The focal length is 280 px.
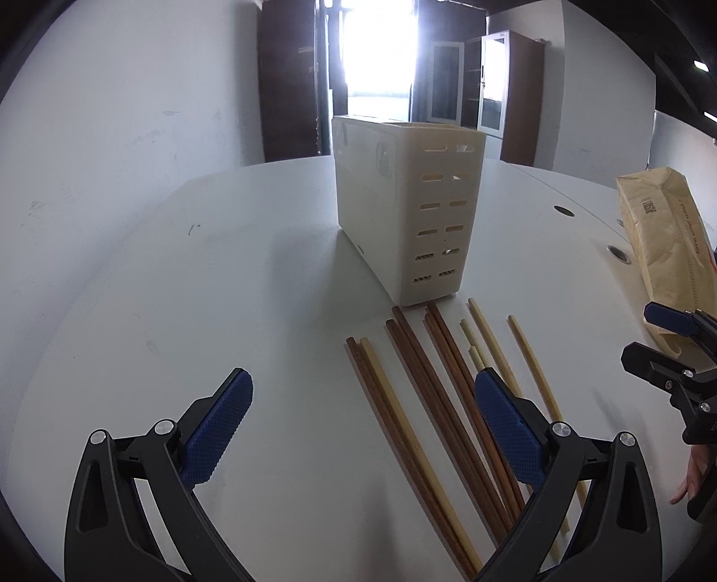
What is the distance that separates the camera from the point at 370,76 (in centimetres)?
235.6

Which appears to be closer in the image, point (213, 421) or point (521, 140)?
point (213, 421)

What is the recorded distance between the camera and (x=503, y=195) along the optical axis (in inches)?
20.76

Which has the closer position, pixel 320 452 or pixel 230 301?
pixel 320 452

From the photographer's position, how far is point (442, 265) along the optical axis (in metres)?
0.231

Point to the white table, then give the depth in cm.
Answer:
(201, 314), 24.3 cm

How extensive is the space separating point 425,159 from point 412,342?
0.462ft

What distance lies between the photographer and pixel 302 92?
161.9 cm

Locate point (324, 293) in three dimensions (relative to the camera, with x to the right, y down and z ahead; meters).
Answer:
(-0.037, -0.002, 0.268)

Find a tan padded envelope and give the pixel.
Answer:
[663,242]

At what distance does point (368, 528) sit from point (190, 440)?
0.377 feet

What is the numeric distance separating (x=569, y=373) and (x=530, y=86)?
253.4 centimetres

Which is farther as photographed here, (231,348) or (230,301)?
(230,301)

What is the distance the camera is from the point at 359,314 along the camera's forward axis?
0.806 feet

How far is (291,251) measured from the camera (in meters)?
0.328

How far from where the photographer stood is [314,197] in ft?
1.567

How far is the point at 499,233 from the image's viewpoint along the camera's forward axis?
0.378 m

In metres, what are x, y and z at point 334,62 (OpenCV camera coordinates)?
(-0.308, -2.516, 2.175)

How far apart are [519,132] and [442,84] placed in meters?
1.107

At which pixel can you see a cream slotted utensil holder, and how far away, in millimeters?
(408,210), 188 millimeters
